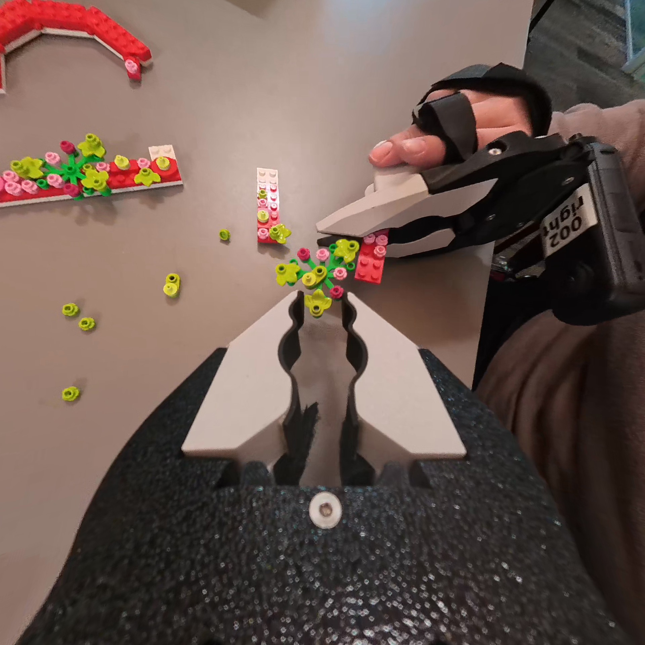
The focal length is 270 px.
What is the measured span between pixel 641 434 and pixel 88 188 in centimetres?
38.0

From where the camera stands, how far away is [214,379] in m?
0.082

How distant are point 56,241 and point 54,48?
158 millimetres

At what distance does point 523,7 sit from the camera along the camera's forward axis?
0.363 meters

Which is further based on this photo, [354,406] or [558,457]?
[558,457]

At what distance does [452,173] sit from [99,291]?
0.216 m

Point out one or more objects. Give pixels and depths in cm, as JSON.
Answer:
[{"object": "counter", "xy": [216, 115], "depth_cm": 21.7}, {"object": "arch", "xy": [70, 31], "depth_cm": 20.1}, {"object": "small plate", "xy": [372, 261], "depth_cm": 16.8}, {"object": "short strip", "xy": [267, 206], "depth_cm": 20.0}, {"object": "long flowered strip", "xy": [115, 181], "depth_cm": 17.8}, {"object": "mounted sprig", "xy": [71, 172], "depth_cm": 16.9}]

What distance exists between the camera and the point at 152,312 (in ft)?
0.563

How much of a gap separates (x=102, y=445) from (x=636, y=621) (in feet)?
1.042

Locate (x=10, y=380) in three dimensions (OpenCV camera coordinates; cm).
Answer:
(-17.0, 3.2, 14.7)

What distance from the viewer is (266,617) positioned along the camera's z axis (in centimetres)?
3.8

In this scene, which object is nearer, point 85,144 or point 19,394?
point 19,394

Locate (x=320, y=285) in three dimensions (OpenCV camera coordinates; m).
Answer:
(-0.001, -0.021, 0.154)

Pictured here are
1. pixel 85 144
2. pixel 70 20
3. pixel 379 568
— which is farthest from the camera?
pixel 70 20

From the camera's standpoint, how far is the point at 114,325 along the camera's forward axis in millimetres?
165

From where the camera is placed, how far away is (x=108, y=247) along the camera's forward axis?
0.175 m

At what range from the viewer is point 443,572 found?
0.043 m

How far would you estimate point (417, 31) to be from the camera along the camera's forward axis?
298 millimetres
